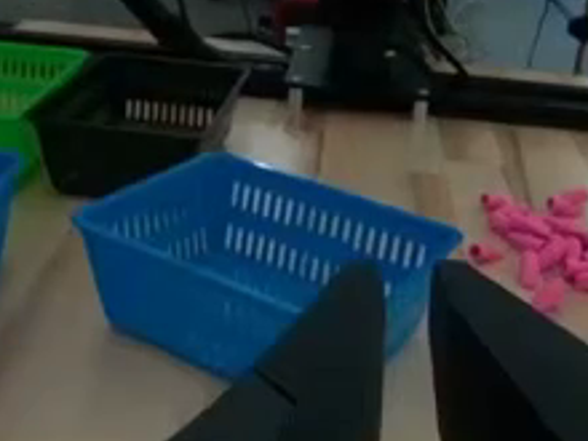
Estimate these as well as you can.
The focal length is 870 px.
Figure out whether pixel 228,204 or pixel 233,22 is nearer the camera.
Pixel 228,204
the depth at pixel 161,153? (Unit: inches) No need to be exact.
20 in
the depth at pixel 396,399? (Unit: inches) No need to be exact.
15 in
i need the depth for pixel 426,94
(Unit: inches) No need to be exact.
29 in
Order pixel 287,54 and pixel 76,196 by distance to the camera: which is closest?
Pixel 76,196
